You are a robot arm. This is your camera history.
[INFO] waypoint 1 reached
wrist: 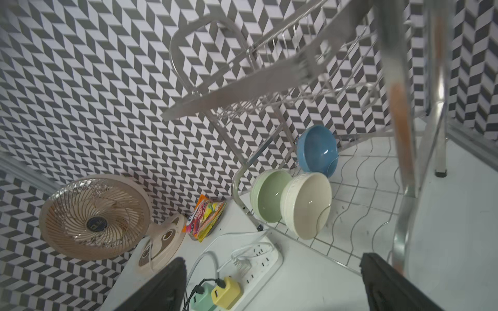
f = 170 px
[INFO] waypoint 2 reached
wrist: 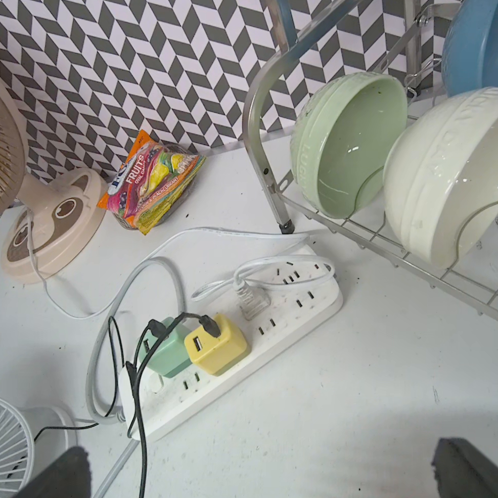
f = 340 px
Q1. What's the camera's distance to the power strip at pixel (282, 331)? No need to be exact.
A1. Roughly 31 centimetres.

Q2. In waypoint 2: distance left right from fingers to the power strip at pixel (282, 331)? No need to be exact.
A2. Right 5 centimetres.

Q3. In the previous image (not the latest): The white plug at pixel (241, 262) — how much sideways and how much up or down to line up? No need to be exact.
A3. Left 4 centimetres; down 29 centimetres.

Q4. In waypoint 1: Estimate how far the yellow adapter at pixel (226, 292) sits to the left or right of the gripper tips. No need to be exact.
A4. Left 6 centimetres.

